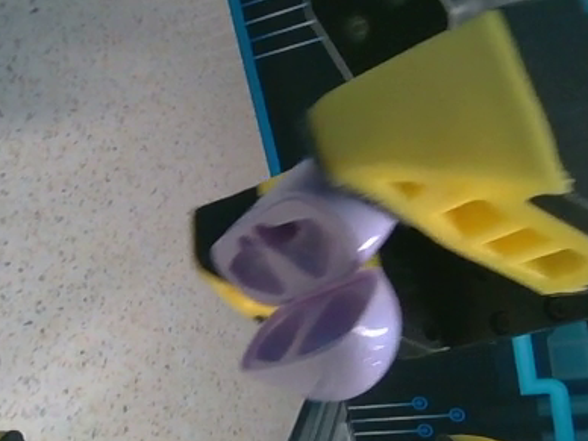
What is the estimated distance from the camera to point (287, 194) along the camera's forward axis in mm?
109

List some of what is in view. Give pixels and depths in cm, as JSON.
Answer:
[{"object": "open lilac charging case", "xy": [315, 291], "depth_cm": 12.0}]

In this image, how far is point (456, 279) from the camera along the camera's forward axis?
0.575ft

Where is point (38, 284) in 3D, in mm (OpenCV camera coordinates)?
(-112, 28, 246)

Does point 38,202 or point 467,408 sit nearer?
point 38,202

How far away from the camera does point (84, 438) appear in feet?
0.839

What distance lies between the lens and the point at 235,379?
0.429m

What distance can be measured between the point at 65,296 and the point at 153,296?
0.263ft

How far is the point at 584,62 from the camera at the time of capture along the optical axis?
0.388ft

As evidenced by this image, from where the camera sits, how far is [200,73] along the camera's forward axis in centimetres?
47.1

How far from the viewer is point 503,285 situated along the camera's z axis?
6.46 inches

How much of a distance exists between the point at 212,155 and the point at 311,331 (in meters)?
0.365

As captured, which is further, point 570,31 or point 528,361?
point 528,361

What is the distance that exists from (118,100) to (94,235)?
0.301ft

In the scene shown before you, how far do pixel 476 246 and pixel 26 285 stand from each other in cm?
19.4

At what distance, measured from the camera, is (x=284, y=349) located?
4.60 inches

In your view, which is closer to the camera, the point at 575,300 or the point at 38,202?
the point at 575,300

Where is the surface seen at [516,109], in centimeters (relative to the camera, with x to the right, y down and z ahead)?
(3.5, -1.8, 10.1)
